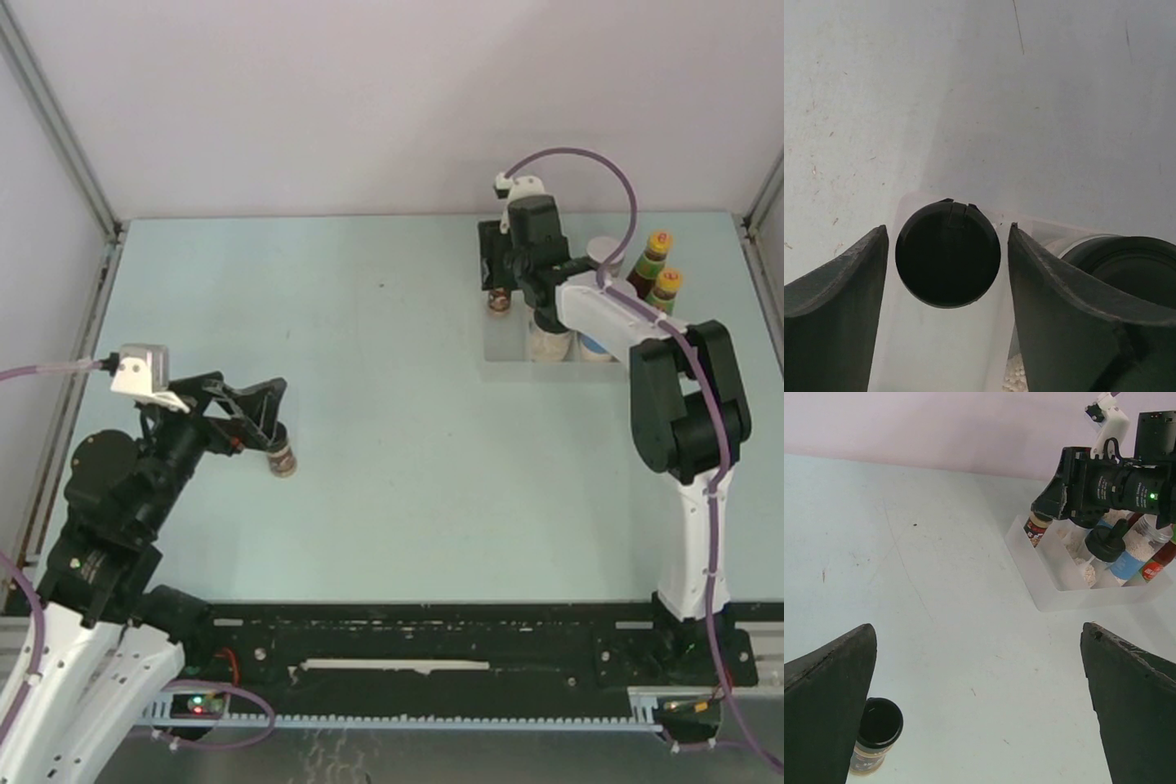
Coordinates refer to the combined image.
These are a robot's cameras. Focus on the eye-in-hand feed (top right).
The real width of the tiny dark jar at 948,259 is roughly 1.6 inches.
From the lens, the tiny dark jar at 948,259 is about 5.3 inches away.
